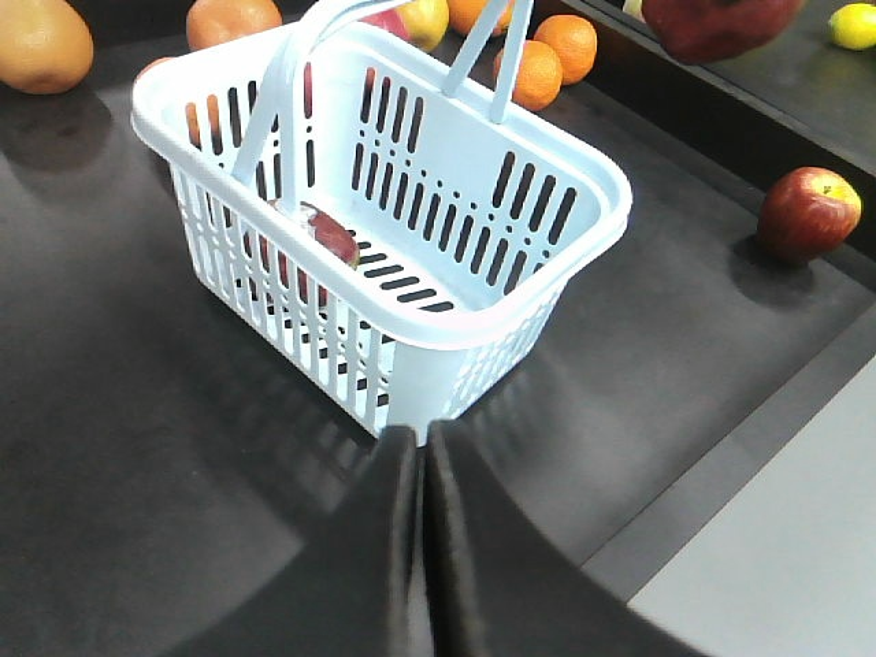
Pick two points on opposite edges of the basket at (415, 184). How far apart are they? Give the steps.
True size: about 24.4 cm
Opposite edges: (215, 292), (539, 118)
Apparent size = sqrt((539 - 215)^2 + (292 - 118)^2) = 368 px
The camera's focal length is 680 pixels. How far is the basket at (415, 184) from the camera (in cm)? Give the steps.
Distance = focal length * true size / apparent size = 680 * 24.4 / 368 = 45.1 cm
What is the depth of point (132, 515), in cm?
37.5
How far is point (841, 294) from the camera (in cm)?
59.5
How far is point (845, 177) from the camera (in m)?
0.634
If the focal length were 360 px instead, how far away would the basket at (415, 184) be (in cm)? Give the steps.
Distance = focal length * true size / apparent size = 360 * 24.4 / 368 = 23.9 cm
